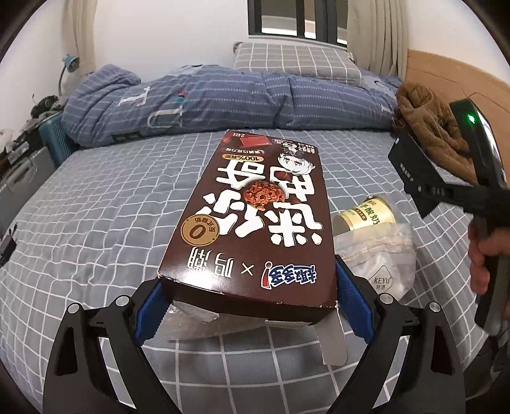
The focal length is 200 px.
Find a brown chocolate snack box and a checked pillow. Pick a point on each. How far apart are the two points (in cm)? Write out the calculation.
Brown chocolate snack box: pixel (255, 207), depth ≈ 11.7 cm
Checked pillow: pixel (296, 60), depth ≈ 70.2 cm
Gap in the image plane ≈ 71.6 cm
Depth gap = 70.2 - 11.7 = 58.5 cm
Distance = √(gap in the image plane² + depth gap²) = √(71.6² + 58.5²) = 92.5 cm
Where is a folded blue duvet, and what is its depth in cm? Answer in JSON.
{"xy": [223, 99], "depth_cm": 59.0}
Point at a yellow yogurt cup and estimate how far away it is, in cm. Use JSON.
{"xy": [370, 213], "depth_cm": 19.7}
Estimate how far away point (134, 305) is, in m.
0.067
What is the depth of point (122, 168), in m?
0.482
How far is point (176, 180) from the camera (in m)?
0.403
